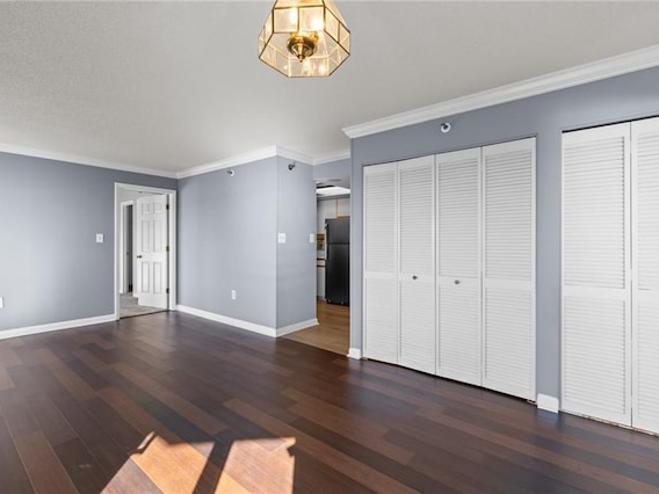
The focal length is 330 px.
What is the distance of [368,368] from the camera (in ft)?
10.9

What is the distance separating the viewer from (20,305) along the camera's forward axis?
4278 millimetres

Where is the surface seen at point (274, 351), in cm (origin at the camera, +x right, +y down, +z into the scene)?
(-63, 120, 379)

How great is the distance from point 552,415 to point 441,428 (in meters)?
0.88

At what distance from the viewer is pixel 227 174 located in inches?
198

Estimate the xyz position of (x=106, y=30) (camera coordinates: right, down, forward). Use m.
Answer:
(-1.30, -1.26, 1.91)

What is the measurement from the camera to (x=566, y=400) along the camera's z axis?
2.49 meters

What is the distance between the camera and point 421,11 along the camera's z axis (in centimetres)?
179

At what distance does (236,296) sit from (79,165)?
9.74 feet

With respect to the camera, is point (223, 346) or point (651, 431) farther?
point (223, 346)

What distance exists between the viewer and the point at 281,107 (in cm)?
303

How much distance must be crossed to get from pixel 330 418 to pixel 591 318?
6.56 feet

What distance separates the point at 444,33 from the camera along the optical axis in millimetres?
1989

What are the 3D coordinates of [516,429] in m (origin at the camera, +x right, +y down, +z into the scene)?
(1.25, 1.22, 2.26)

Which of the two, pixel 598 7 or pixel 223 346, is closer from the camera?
pixel 598 7

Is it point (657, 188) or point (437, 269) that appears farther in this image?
point (437, 269)

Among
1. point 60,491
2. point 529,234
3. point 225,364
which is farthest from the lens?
point 225,364

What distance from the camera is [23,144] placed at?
13.5ft

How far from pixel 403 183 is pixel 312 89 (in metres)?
1.23

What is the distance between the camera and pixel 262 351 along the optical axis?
12.4 ft

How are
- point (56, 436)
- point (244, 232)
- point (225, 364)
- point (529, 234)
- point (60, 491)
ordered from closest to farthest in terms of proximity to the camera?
point (60, 491) → point (56, 436) → point (529, 234) → point (225, 364) → point (244, 232)

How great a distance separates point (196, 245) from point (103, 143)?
6.66 ft

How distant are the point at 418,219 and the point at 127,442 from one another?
283 cm
